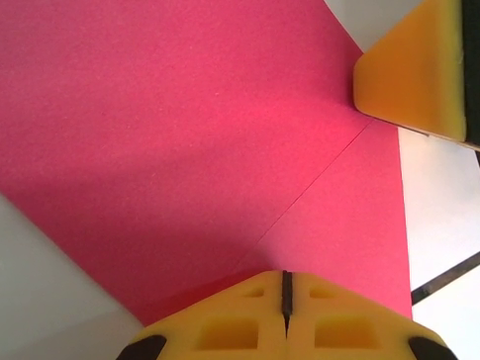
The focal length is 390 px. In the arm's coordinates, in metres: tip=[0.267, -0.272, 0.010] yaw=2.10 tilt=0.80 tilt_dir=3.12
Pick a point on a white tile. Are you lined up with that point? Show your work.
White tile: pixel (475, 312)
Where the gripper would land if it went straight down: (279, 290)
Error right in the picture ≈ 0.070 m
Error up in the picture ≈ -0.012 m
Picture right, in the arm's axes = (cos(yaw), sin(yaw)) = (cos(2.10), sin(2.10)) = (-0.505, 0.863)
Picture up, in the arm's axes = (-sin(yaw), cos(yaw)) = (-0.863, -0.505)
Move = error right × picture right + error up × picture up = 0.070 × (-0.505, 0.863) + (-0.012) × (-0.863, -0.505) = (-0.025, 0.066) m
Target = tip + move = (0.267, -0.272) + (-0.025, 0.066) = (0.242, -0.206) m
Length of the move = √((-0.025)² + 0.066²) = 0.071 m
Lined up (within 0.02 m)? 0.071 ≥ 0.02, so no
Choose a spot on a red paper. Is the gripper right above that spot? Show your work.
Red paper: pixel (160, 114)
Where the gripper would land if it went straight down: (279, 290)
Error right in the picture ≈ -0.031 m
Error up in the picture ≈ 0.041 m
Picture right, in the arm's axes = (cos(yaw), sin(yaw)) = (cos(2.10), sin(2.10)) = (-0.505, 0.863)
Picture up, in the arm's axes = (-sin(yaw), cos(yaw)) = (-0.863, -0.505)
Move = error right × picture right + error up × picture up = -0.031 × (-0.505, 0.863) + 0.041 × (-0.863, -0.505) = (-0.020, -0.047) m
Target = tip + move = (0.267, -0.272) + (-0.020, -0.047) = (0.247, -0.319) m
Length of the move = √((-0.020)² + (-0.047)²) = 0.051 m
Lined up (within 0.02 m)? 0.051 ≥ 0.02, so no
